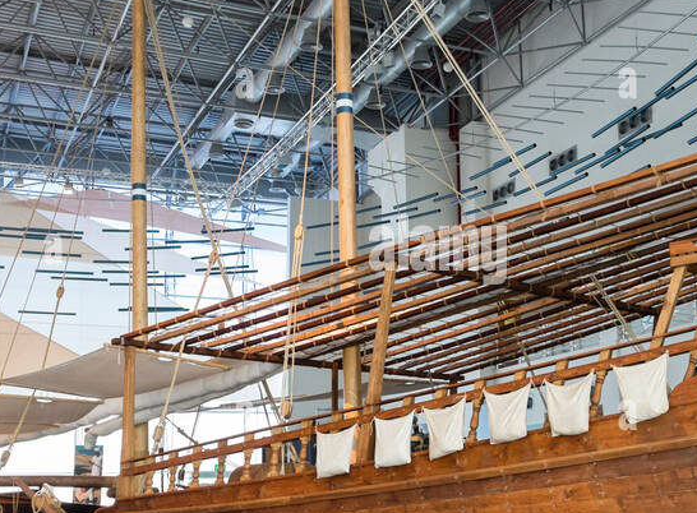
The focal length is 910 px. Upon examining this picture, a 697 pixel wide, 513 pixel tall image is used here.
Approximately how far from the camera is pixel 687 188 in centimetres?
520

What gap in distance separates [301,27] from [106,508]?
7.47 meters

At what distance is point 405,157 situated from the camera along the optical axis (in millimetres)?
15840

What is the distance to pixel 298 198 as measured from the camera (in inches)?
728

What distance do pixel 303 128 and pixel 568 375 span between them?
36.7 ft

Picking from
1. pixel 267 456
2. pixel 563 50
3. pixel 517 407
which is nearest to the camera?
pixel 517 407

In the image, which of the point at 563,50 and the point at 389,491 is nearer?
the point at 389,491

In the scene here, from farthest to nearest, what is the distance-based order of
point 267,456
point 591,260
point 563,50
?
point 563,50
point 267,456
point 591,260

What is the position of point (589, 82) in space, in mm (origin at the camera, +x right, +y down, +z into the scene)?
(3488, -2493, 13029)

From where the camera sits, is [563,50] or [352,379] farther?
[563,50]

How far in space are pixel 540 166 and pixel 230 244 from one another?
25.5ft

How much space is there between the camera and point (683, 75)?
1104 cm

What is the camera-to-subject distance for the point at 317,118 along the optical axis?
15.3 meters

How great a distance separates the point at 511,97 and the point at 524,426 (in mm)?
10195

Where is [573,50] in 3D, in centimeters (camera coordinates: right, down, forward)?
(332, -300, 1329)

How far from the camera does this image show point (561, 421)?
498cm

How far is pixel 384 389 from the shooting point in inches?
408

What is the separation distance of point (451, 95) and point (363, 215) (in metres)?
2.90

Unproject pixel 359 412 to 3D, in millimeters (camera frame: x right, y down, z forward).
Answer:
(87, 1048, 6064)

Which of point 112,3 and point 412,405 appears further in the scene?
point 112,3

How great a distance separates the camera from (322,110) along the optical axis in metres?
15.6

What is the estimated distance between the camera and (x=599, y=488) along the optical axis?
486 centimetres

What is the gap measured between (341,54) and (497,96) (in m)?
7.88
